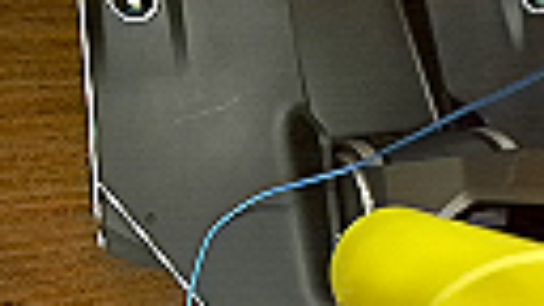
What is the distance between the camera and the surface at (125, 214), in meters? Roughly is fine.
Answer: 0.37 meters
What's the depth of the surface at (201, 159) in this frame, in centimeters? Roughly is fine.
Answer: 40 centimeters
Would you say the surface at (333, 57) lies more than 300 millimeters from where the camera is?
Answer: yes
